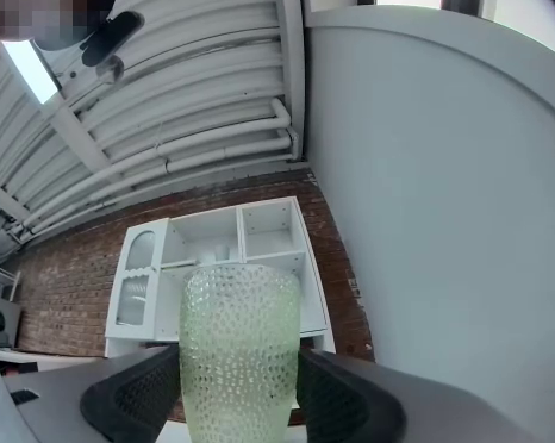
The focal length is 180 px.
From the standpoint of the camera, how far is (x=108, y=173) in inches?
42.79

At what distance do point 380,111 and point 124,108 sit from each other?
1.77m

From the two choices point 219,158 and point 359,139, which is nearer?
point 359,139

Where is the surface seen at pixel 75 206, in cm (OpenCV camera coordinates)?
(-197.0, -26.5, 114.0)

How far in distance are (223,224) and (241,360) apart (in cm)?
97.9

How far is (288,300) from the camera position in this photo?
0.08m

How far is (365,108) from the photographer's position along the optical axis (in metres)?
0.72

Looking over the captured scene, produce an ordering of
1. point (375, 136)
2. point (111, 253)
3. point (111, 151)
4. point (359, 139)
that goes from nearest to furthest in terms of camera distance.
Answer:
point (375, 136) → point (359, 139) → point (111, 253) → point (111, 151)

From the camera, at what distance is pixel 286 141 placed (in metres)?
1.35

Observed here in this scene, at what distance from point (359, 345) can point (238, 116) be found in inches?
73.92

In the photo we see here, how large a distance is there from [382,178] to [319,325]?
617mm

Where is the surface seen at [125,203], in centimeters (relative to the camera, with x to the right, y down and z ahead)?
(-144.7, -24.4, 138.7)

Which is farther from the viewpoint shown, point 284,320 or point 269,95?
point 269,95

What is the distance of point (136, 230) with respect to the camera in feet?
2.75

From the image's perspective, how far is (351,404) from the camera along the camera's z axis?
0.04m

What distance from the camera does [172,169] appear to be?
1263mm

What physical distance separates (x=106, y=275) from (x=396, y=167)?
1863 mm

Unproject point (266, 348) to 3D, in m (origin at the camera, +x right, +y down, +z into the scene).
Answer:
(-0.003, 0.055, 0.066)

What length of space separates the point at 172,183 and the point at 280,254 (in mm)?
1233

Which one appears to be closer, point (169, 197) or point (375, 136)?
point (375, 136)

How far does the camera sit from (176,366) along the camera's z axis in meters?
0.06

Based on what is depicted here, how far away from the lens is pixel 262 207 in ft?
3.10

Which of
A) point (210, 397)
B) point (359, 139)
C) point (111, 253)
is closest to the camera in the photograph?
point (210, 397)
